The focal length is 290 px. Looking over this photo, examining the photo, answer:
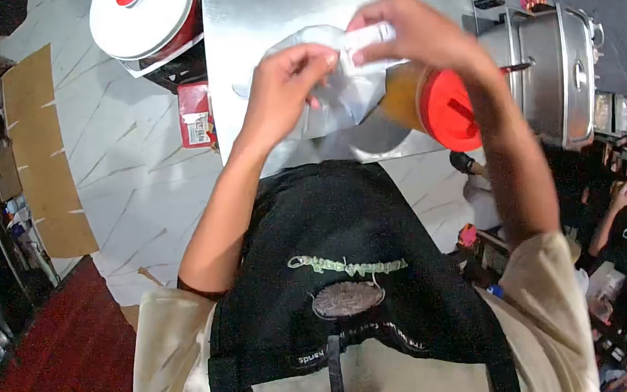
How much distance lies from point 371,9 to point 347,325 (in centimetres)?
29.4

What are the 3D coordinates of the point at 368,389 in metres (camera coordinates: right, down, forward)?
(0.030, 0.118, 0.142)

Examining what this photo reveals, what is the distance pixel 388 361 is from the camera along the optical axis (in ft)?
0.544

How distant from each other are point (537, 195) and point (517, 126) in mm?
83

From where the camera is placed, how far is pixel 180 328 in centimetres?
26.7

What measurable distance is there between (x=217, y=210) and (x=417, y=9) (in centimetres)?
30.6

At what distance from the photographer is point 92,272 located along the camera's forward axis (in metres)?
1.356

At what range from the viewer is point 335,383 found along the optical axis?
5.68 inches

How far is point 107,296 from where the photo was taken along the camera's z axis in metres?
1.386

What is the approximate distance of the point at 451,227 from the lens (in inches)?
72.16

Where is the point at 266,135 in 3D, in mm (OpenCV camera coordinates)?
(-52, -66, 306)

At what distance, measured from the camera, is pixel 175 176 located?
135.0 cm

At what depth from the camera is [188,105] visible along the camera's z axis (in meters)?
1.003

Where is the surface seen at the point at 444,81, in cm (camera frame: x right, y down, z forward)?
(19.8, -16.9, 37.6)

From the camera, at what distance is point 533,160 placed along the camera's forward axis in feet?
0.779

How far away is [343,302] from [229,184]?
0.587 ft

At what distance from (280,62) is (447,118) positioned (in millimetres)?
270
